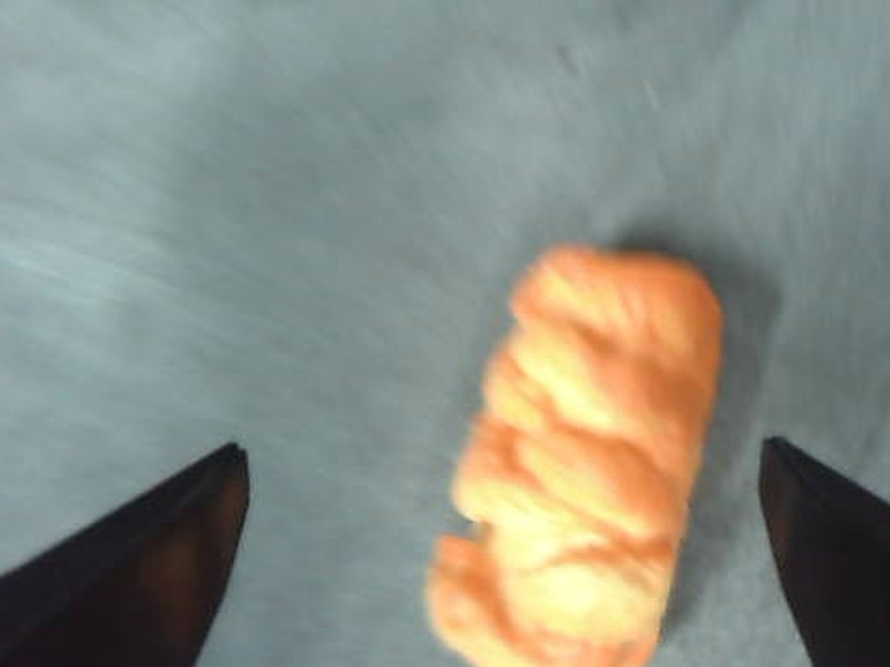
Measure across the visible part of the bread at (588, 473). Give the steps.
Physical size ~ 5.8 cm
Opposite edges: (466, 443), (691, 499)
Size in pixels = sqrt((691 - 466)**2 + (499 - 443)**2) = 232 px
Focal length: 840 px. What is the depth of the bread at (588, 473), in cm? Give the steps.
Depth = focal length * physical size / size in pixels = 840 * 5.8 / 232 = 21.0 cm
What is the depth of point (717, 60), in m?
0.26
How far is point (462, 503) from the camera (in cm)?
21.3
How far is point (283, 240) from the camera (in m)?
0.30
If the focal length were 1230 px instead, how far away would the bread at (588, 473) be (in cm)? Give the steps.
Depth = focal length * physical size / size in pixels = 1230 * 5.8 / 232 = 30.8 cm
